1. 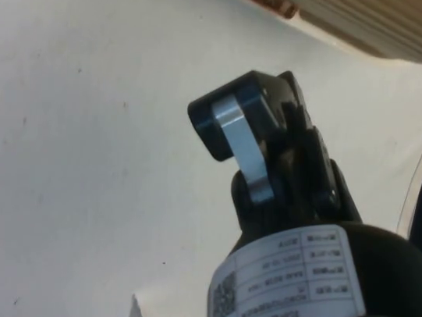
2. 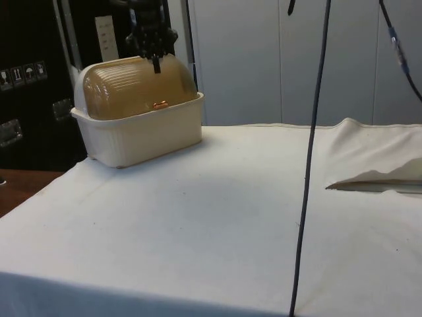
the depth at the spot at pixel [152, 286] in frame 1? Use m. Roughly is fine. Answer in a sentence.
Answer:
It's about 0.68 metres away.
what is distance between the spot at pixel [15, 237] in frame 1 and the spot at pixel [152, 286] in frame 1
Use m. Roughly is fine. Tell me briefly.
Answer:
Best guess: 0.20 metres.
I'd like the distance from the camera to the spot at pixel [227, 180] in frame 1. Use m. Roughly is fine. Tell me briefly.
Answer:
Depth: 0.60 metres.
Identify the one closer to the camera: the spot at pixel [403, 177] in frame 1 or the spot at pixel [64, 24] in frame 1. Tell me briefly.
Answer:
Going with the spot at pixel [64, 24] in frame 1.
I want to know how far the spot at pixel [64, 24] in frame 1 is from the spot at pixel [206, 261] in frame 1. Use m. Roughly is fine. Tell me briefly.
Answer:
About 0.38 metres.
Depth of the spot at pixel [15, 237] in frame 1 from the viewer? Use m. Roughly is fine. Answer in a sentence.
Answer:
The depth is 0.58 metres.
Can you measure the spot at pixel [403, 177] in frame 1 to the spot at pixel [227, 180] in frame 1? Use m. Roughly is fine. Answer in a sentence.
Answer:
My estimate is 0.26 metres.
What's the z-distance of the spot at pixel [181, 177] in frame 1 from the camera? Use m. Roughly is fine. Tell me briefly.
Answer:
0.58 metres or so.
